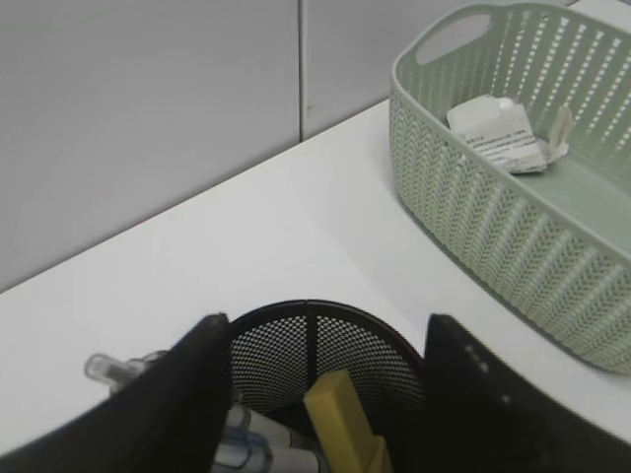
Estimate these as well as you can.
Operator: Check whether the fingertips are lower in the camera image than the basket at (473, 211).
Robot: yes
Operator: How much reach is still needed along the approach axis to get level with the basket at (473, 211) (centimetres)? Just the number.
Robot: 12.6
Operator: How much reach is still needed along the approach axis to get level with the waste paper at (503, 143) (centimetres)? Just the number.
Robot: 21.9
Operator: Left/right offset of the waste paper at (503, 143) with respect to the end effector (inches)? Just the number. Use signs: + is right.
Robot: +4.8
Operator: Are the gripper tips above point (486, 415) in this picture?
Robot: yes
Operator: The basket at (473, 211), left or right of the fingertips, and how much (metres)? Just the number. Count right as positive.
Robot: +0.075
